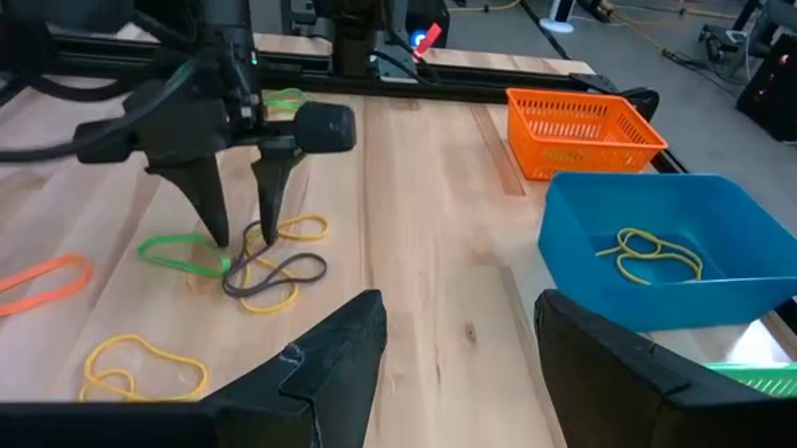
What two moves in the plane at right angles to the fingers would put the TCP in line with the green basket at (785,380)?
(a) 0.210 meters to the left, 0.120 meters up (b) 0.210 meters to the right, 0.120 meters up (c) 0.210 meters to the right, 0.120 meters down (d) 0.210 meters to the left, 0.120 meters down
(c) 0.210 meters to the right, 0.120 meters down

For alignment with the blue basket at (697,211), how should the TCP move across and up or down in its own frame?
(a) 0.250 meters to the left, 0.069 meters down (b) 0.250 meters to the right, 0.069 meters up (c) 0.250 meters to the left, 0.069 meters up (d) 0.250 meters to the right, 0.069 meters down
(d) 0.250 meters to the right, 0.069 meters down

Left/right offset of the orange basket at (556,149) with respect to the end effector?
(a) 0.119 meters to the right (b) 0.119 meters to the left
(a) 0.119 meters to the right

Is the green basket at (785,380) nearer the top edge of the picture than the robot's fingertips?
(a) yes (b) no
(b) no

